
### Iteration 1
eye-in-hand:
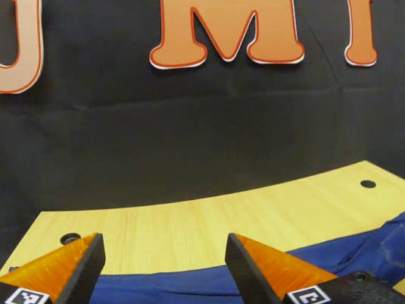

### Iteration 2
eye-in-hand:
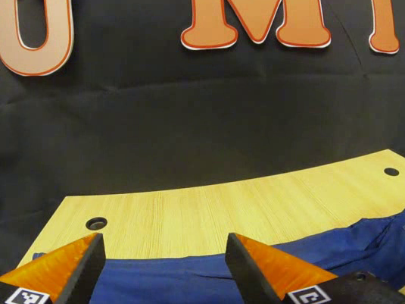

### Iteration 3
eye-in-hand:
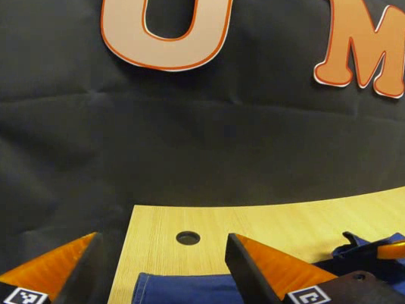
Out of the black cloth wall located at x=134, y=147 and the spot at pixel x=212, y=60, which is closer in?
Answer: spot at pixel x=212, y=60
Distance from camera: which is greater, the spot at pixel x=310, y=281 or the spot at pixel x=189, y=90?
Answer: spot at pixel x=189, y=90
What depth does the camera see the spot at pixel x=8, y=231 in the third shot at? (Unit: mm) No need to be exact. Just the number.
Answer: 475
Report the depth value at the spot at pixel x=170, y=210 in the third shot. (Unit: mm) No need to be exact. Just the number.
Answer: 686
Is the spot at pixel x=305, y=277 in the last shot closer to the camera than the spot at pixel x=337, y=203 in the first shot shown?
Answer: Yes
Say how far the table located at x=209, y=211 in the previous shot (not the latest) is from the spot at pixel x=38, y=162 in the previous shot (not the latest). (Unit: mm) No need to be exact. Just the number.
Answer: 501
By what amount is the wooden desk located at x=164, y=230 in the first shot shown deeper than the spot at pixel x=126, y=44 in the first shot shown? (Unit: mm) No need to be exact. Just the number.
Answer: 122
